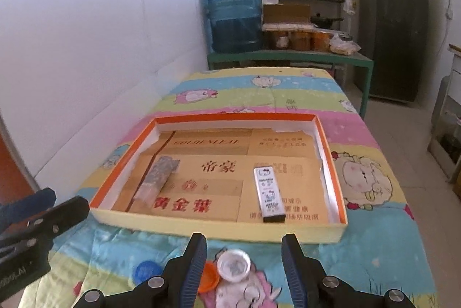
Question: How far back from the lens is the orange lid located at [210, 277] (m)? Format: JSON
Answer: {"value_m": 0.188}

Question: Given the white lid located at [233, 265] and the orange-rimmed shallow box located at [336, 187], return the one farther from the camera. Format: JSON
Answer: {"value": "orange-rimmed shallow box"}

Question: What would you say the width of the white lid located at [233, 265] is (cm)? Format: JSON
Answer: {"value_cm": 3.2}

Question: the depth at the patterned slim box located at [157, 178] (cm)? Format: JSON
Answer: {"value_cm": 27.8}

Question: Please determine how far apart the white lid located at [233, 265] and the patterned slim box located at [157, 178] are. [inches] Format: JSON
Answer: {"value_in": 6.0}

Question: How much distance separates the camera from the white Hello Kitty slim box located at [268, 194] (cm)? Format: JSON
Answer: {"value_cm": 25.2}

